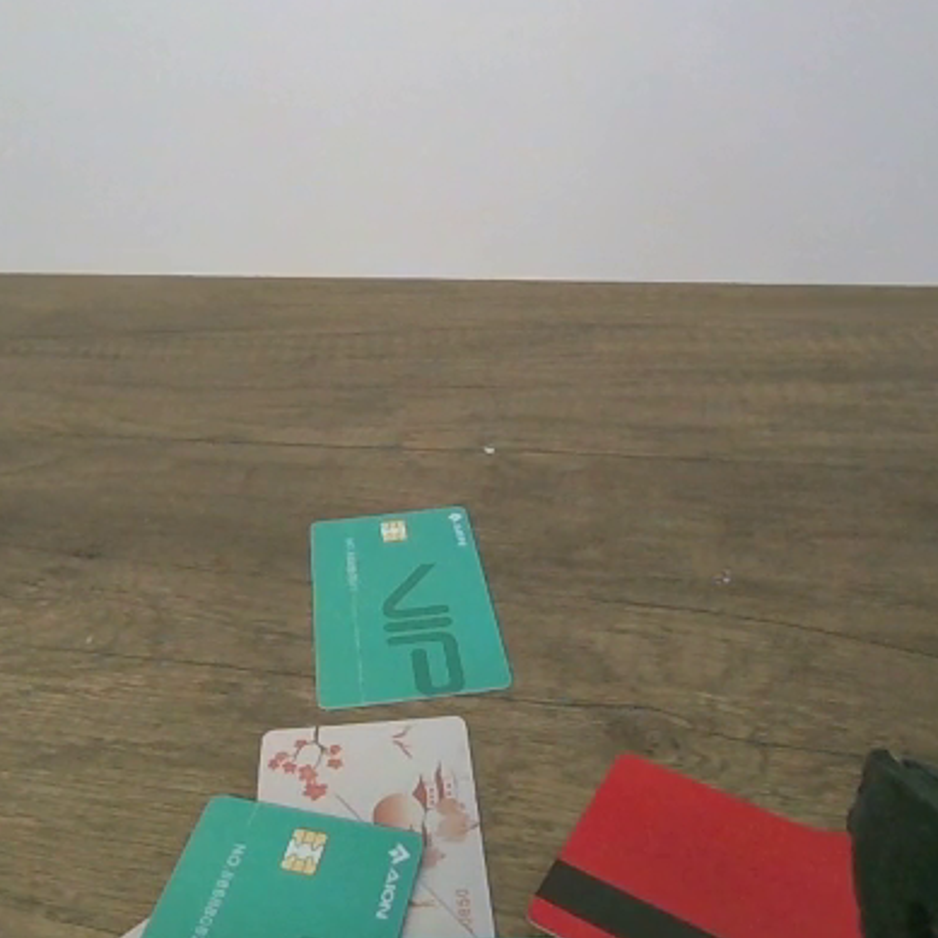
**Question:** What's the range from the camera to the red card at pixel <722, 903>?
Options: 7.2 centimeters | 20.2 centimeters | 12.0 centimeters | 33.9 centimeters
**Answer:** 20.2 centimeters

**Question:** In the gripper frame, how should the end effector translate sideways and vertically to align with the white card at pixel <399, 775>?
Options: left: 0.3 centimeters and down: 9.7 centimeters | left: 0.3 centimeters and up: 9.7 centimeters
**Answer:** left: 0.3 centimeters and down: 9.7 centimeters

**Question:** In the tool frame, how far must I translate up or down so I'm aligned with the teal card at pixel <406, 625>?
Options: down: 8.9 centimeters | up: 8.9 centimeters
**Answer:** down: 8.9 centimeters

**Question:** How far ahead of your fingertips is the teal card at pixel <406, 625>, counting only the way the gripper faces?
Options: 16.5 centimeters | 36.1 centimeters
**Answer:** 16.5 centimeters

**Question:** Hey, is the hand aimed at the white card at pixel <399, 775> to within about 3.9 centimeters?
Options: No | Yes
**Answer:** No

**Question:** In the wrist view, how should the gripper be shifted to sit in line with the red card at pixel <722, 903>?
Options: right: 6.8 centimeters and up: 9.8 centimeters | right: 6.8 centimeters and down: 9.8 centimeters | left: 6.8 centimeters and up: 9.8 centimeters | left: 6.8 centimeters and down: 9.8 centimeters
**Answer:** right: 6.8 centimeters and down: 9.8 centimeters

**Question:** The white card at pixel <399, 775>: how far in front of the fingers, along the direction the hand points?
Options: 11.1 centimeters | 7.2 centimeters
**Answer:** 11.1 centimeters

